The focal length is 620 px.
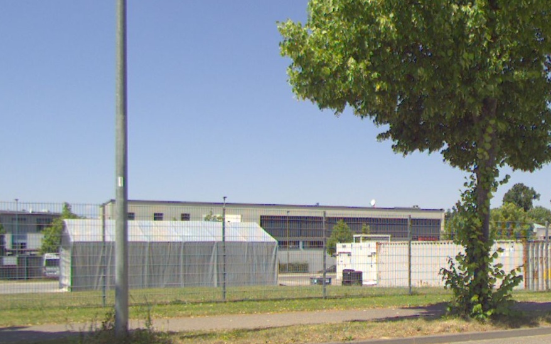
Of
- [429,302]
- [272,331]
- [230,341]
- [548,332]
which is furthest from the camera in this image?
[429,302]

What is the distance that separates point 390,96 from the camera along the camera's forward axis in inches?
392

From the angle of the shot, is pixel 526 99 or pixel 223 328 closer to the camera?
pixel 223 328

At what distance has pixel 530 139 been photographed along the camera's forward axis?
10.9 meters

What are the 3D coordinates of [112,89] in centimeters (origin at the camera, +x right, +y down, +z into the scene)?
(-191, -94, 812)

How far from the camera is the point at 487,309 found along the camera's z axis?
9.67 meters

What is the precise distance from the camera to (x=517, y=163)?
12.1 metres

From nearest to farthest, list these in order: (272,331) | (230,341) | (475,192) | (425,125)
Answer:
(230,341), (272,331), (475,192), (425,125)

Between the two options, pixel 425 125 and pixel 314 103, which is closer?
pixel 314 103

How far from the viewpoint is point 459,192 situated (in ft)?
33.4

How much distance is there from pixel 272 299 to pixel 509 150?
5.86m

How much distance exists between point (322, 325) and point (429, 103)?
3.75 metres

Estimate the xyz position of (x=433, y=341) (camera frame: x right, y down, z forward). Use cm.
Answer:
(218, 226, 821)

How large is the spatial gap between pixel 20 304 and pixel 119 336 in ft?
19.7

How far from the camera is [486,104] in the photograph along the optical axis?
10044mm

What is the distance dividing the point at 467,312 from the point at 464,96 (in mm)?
3342

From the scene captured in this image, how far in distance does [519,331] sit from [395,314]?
6.82ft

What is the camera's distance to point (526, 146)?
1176 centimetres

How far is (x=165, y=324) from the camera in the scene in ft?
31.5

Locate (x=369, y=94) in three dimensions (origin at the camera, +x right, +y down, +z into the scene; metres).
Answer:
(1.41, -1.12, 9.27)

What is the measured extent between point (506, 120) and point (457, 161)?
5.05ft

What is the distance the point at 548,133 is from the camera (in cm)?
1226

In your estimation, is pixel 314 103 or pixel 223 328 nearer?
pixel 223 328
